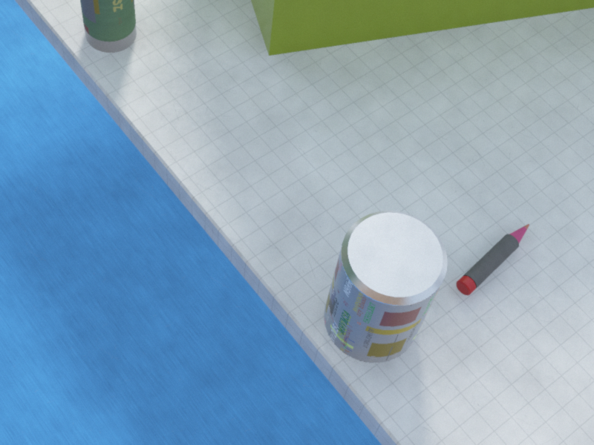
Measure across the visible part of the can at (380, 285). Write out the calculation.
True size ≈ 7.1 cm
Edge pixels: (336, 264), (428, 309)
Size in pixels = √((428 - 336)² + (309 - 264)²) = 102 px
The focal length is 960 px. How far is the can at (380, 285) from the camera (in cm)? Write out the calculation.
Depth = focal length × true size / size in pixels = 960 × 7.1 / 102 = 66.8 cm
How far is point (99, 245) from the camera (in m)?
1.457
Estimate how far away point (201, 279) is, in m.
1.443
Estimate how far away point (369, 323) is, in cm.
67.1
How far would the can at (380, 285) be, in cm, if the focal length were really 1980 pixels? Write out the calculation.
Depth = focal length × true size / size in pixels = 1980 × 7.1 / 102 = 137.8 cm
